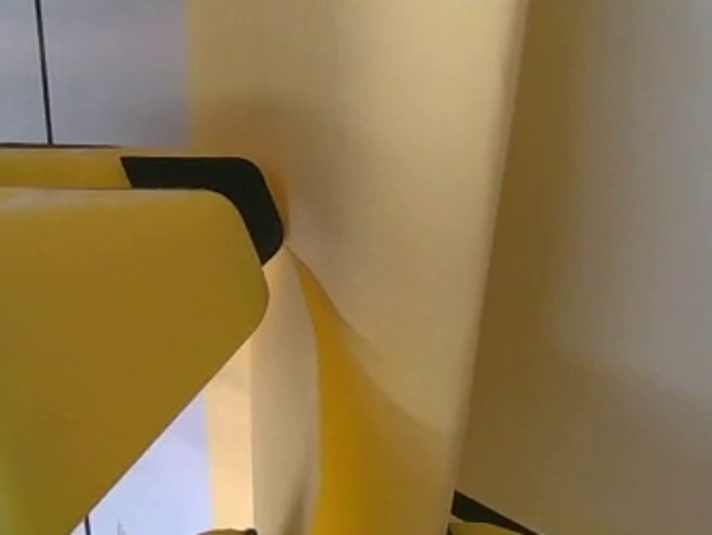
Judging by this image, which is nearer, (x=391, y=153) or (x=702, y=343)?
(x=702, y=343)

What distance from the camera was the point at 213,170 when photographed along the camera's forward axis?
0.408ft

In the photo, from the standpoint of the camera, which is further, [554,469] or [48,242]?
[554,469]

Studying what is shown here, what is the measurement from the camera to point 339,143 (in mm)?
111

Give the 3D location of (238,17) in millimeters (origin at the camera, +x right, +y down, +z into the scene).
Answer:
(-19, -40, 131)

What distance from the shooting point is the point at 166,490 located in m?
0.189

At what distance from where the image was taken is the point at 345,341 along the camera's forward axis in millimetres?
112

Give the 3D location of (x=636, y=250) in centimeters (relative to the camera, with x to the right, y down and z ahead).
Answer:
(2.9, -0.2, 8.5)

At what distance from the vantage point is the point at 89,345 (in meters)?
0.075

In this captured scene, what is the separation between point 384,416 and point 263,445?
0.042 metres

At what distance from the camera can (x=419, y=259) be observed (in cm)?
10.1

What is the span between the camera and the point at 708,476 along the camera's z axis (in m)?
0.083

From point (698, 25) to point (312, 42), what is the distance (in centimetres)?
5.4

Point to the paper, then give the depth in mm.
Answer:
(374,73), 104 mm

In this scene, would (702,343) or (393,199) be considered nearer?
(702,343)

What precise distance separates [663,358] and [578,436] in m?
0.016

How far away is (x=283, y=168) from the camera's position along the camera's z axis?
0.410 feet

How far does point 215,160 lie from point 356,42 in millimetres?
31
